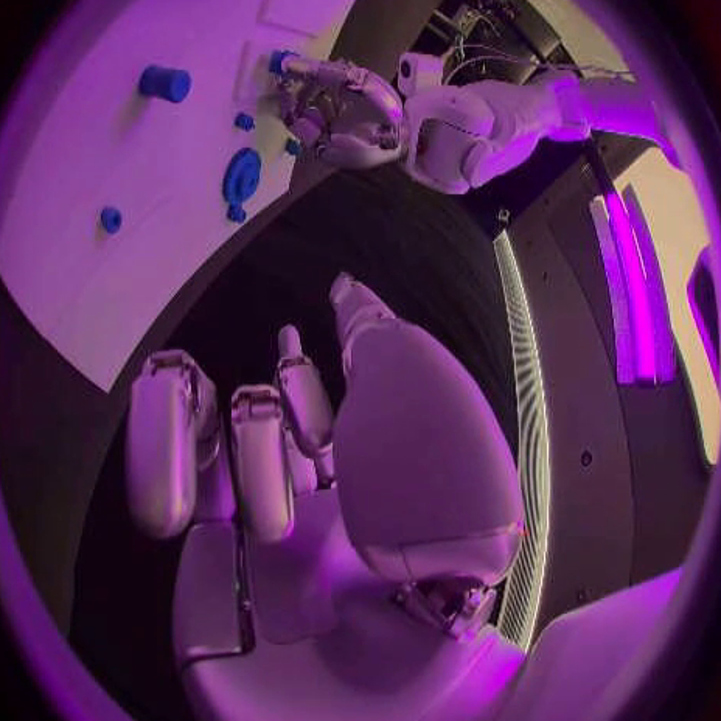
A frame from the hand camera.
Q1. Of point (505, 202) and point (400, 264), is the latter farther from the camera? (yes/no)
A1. no

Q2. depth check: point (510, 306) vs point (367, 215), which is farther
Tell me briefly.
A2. Farther: point (510, 306)

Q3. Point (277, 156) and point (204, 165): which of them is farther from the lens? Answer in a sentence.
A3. That's point (277, 156).

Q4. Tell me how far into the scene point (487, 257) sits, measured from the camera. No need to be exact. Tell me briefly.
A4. 190cm.

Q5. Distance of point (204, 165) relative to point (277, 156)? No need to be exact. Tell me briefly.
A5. roughly 15cm

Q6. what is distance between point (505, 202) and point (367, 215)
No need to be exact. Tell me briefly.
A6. 225cm or so.

